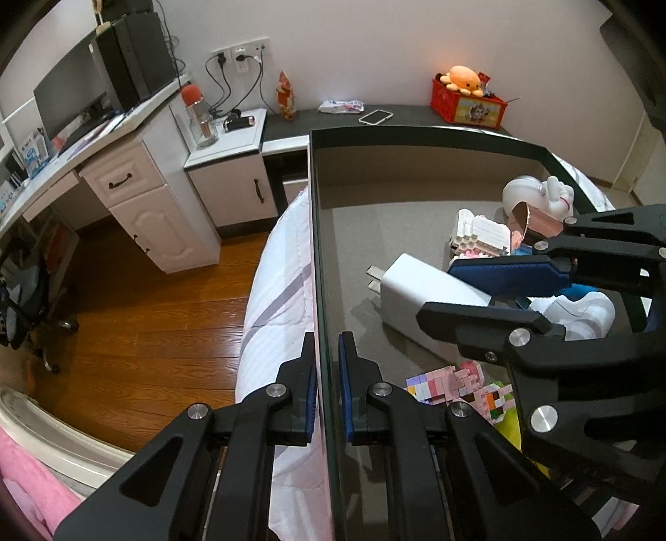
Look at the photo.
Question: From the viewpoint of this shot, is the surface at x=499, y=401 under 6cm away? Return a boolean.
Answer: False

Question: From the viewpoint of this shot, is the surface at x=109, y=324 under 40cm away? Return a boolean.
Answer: False

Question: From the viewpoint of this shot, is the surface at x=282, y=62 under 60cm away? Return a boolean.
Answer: False

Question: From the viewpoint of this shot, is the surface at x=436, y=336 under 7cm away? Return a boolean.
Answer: False

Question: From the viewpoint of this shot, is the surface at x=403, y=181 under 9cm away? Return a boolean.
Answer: False

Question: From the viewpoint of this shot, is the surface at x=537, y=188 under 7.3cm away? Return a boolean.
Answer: False

